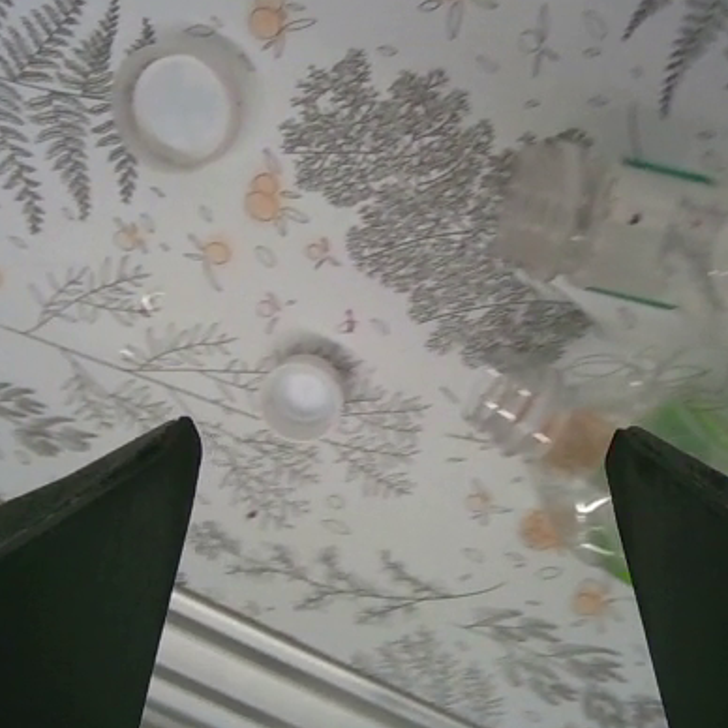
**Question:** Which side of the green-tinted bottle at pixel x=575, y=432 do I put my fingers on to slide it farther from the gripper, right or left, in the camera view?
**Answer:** left

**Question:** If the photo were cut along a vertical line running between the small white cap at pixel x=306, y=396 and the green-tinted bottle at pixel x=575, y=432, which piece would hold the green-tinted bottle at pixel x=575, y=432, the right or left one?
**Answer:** right

